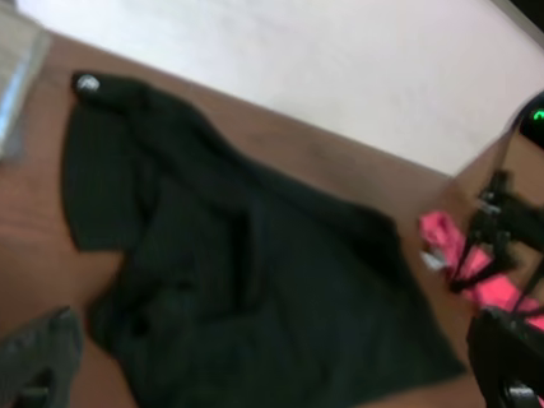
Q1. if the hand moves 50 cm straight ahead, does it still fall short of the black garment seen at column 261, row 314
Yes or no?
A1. no

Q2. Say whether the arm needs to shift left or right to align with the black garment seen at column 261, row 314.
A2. left

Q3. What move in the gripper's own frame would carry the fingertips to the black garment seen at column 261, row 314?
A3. 1.5 cm to the left, then 22.6 cm down, then 24.0 cm forward

